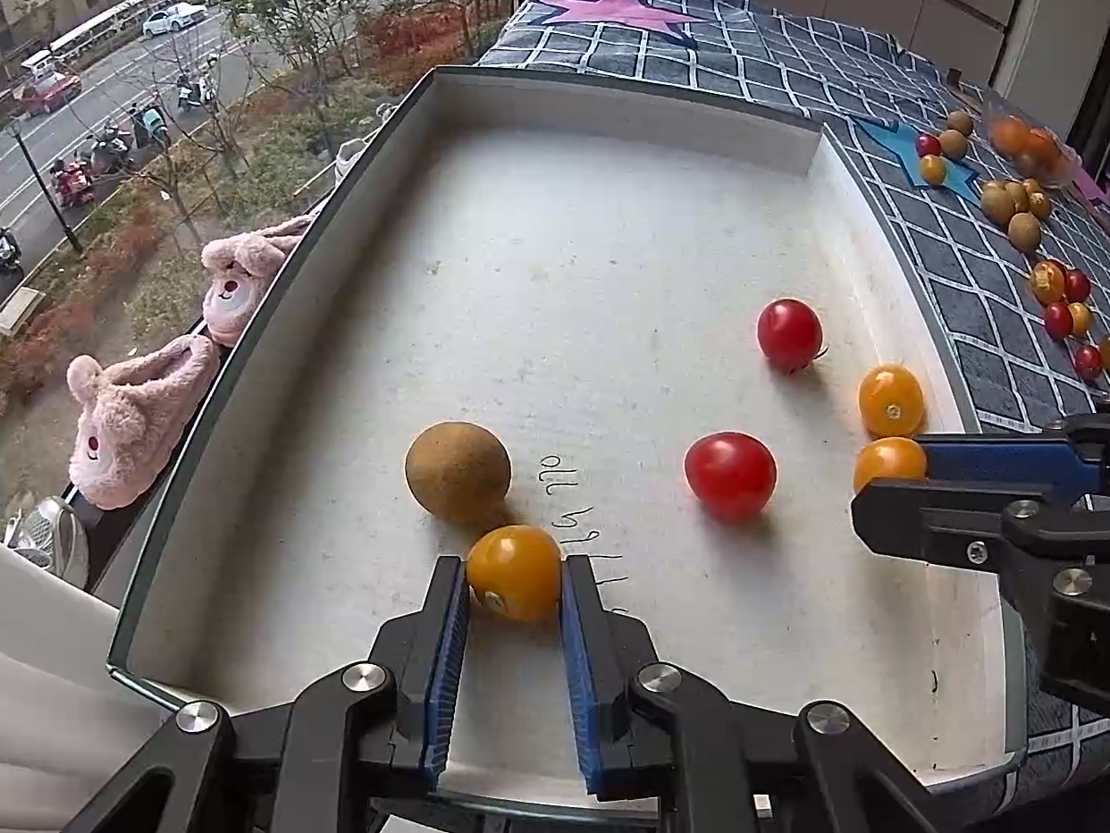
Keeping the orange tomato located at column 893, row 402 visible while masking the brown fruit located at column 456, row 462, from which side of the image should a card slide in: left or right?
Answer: Left
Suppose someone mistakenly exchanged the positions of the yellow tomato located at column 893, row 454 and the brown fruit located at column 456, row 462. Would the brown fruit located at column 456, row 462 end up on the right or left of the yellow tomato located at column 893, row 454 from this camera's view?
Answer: Right
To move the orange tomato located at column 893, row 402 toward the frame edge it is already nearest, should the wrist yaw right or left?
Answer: Left
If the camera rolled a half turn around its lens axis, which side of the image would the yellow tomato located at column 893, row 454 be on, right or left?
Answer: Left
